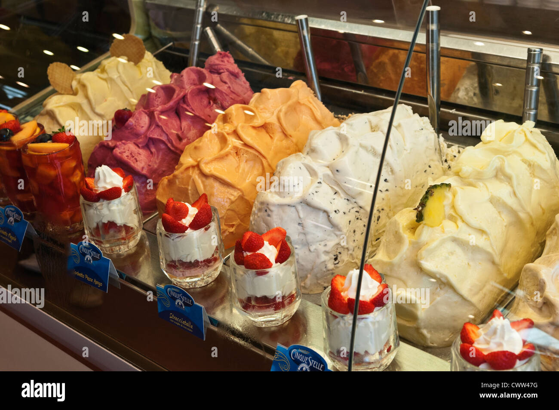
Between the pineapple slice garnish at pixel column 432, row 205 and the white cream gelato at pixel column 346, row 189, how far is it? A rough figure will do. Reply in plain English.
Straight-line distance, the white cream gelato at pixel column 346, row 189 to the pineapple slice garnish at pixel column 432, row 205: 0.13 m.
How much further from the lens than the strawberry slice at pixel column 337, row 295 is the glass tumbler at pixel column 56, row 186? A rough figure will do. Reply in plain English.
Seen from the camera, the glass tumbler at pixel column 56, row 186 lies further off than the strawberry slice at pixel column 337, row 295 by about 0.31 m.
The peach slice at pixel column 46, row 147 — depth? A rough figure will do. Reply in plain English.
From the viewpoint of this photo, the peach slice at pixel column 46, row 147 is 1.17 m away.
